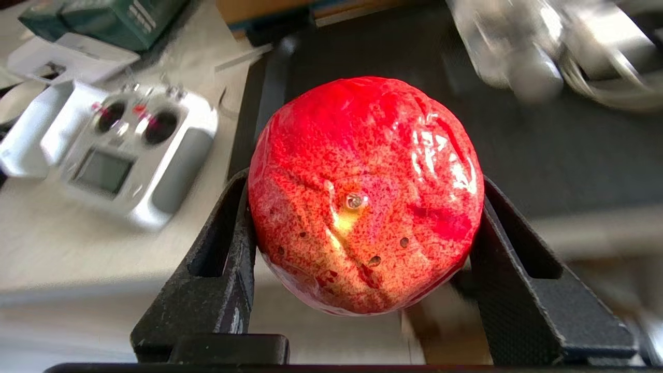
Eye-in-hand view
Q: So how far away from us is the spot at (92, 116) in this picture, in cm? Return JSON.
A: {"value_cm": 43.0}
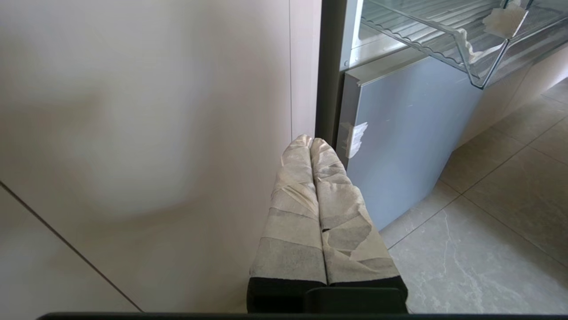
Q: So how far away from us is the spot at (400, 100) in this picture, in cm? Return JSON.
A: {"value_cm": 64.1}
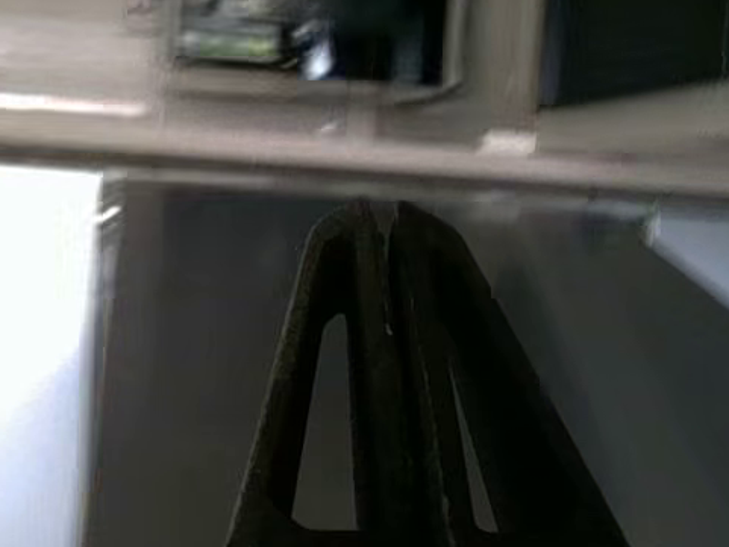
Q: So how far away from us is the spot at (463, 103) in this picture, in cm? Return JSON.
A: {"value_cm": 84.1}
